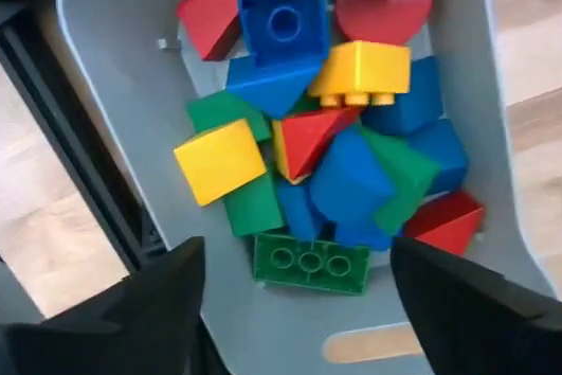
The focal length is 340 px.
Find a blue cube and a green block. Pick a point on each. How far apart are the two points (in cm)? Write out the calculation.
Blue cube: at (433, 141), depth ~ 17.2 cm
Green block: at (320, 265), depth ~ 18.7 cm
Offset in the image plane ~ 8.5 cm
Depth offset = 18.7 - 17.2 = 1.5 cm
Total distance = sqrt(offset in the image plane**2 + depth offset**2) = sqrt(8.5**2 + 1.5**2) = 8.6 cm
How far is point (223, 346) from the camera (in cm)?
16.4
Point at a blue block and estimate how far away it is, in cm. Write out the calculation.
Pixel: (350, 185)
Edge pixels: (320, 211), (374, 157)
Size in the image = sqrt((374 - 320)**2 + (211 - 157)**2) = 76 px
True size ~ 3.5 cm
Depth = focal length * true size / size in the image = 340 * 3.5 / 76 = 15.7 cm
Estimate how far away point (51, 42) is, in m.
0.200
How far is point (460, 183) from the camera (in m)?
0.176
